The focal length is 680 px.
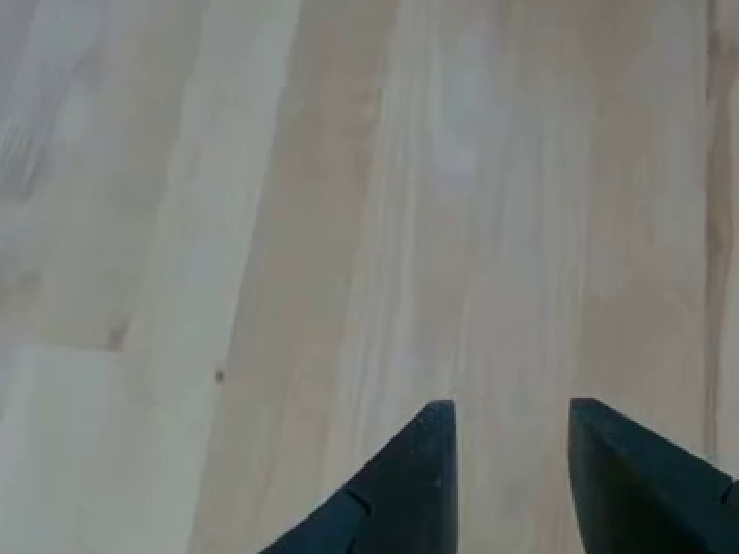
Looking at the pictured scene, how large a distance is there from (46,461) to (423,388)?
0.15m

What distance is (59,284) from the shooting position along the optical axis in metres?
0.31

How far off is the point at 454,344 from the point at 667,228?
0.10 m

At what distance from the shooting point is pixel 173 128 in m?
0.32

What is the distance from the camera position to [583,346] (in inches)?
9.79

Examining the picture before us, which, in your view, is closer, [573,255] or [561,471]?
[561,471]

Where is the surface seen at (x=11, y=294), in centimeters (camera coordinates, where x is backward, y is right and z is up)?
(-31.2, -15.5, -0.8)

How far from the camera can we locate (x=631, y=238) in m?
0.26

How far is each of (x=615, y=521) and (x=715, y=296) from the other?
0.635 feet

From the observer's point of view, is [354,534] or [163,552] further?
[163,552]

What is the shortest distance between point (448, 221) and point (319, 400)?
8.9cm

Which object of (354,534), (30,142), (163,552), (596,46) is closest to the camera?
(354,534)

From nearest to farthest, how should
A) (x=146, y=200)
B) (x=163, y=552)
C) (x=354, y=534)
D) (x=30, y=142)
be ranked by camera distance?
(x=354, y=534)
(x=163, y=552)
(x=146, y=200)
(x=30, y=142)

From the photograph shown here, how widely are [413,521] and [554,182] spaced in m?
0.23

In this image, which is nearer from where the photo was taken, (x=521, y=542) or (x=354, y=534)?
(x=354, y=534)

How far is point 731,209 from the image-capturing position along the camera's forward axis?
253 mm

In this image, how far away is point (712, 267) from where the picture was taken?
0.811 feet

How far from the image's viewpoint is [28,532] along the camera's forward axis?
10.77 inches

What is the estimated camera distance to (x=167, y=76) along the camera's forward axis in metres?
0.34

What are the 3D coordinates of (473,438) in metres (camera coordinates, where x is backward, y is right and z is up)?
(-0.247, 0.039, -0.060)

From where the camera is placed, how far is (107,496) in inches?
10.68

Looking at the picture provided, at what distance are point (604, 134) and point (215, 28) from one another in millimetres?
193

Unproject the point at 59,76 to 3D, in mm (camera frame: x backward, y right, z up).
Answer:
(-349, -149, 98)
